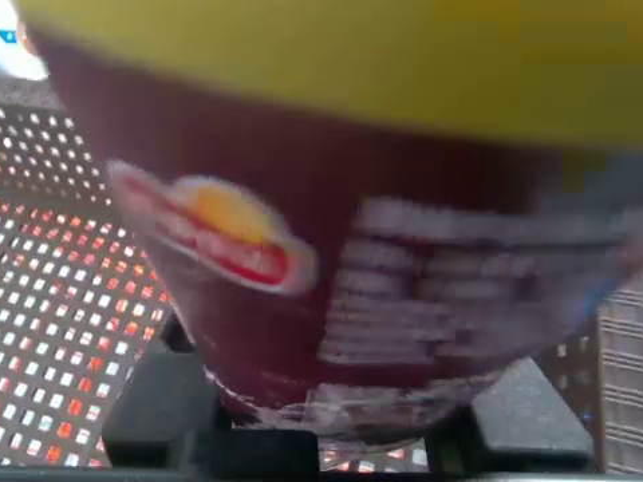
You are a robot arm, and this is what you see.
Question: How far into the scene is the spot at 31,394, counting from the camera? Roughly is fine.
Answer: 0.22 m

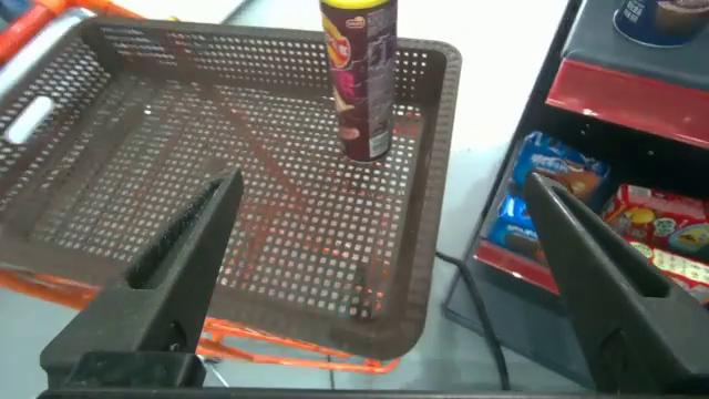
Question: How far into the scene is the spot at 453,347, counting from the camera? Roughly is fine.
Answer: 1.07 m

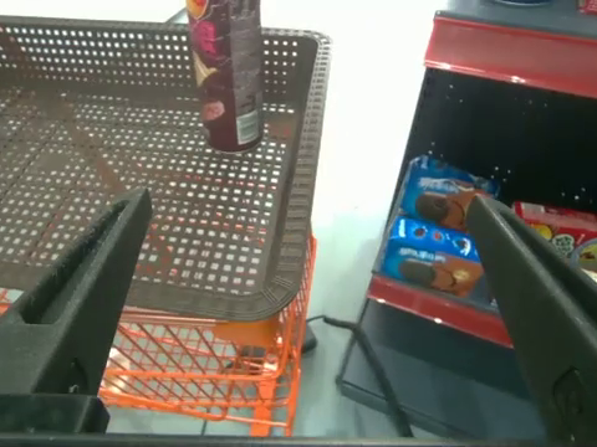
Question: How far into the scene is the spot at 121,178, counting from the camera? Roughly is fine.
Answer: 0.41 m

